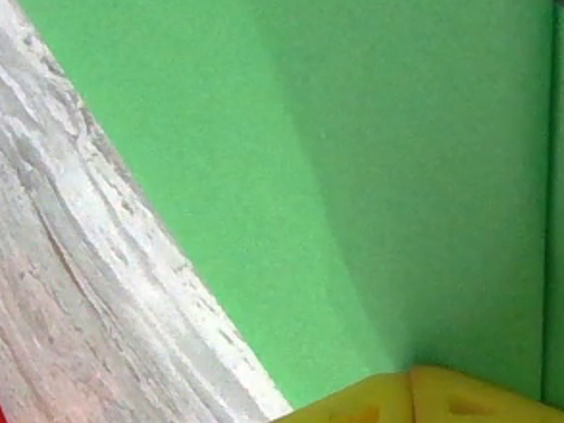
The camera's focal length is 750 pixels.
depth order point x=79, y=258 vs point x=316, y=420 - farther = point x=79, y=258
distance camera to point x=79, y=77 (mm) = 127
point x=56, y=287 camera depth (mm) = 170
